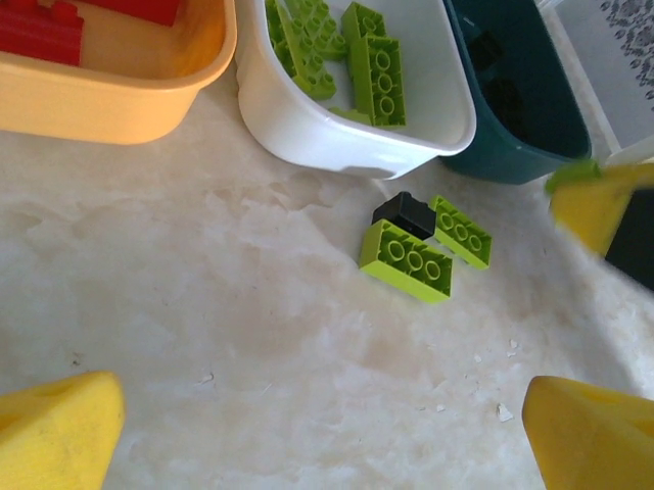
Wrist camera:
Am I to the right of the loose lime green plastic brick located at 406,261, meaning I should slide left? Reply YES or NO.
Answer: NO.
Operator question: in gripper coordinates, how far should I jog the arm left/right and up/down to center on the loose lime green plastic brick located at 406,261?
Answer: 5.4 centimeters right / 5.1 centimeters down.
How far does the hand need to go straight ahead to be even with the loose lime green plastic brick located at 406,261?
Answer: 16.2 centimeters.
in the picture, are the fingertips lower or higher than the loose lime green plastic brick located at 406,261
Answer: Lower.
